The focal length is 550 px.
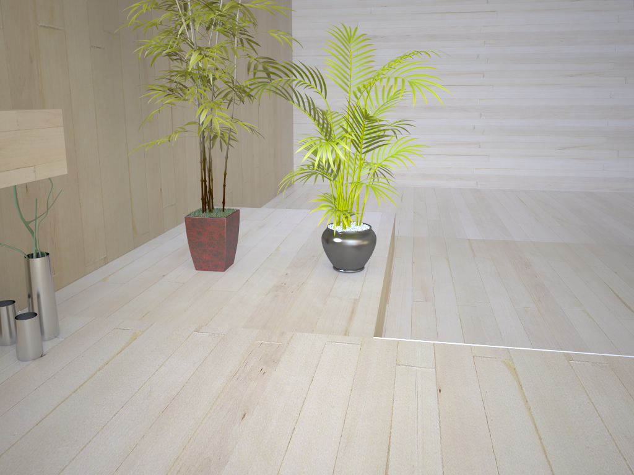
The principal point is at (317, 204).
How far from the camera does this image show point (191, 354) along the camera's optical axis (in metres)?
1.74

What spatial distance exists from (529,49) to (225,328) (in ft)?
17.7

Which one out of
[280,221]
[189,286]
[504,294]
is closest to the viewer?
[189,286]

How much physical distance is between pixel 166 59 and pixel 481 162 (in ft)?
13.9

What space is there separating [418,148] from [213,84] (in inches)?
172

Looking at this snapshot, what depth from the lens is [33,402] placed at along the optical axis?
1473 mm

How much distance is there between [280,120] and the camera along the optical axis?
6.09 metres

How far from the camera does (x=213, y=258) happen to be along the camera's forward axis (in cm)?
255

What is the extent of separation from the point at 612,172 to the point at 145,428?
6184 millimetres

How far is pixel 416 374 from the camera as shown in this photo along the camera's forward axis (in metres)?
1.62

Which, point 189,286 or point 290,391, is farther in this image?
point 189,286

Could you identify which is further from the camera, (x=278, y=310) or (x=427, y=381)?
(x=278, y=310)

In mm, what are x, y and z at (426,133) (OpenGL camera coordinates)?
(1287, 834, -6457)

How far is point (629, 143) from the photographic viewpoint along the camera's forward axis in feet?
20.0

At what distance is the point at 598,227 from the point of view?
4.55m

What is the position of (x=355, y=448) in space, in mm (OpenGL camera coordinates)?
(89, -569, -1279)

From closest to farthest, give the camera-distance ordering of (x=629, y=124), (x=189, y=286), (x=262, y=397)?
(x=262, y=397)
(x=189, y=286)
(x=629, y=124)

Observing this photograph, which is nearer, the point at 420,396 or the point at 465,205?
the point at 420,396

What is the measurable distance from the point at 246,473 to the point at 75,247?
5.25ft

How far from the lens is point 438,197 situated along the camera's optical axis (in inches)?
232

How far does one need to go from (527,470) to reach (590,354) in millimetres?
696

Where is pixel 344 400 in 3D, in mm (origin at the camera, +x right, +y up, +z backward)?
(74, -529, -1479)

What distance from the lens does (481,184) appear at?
6.46 metres
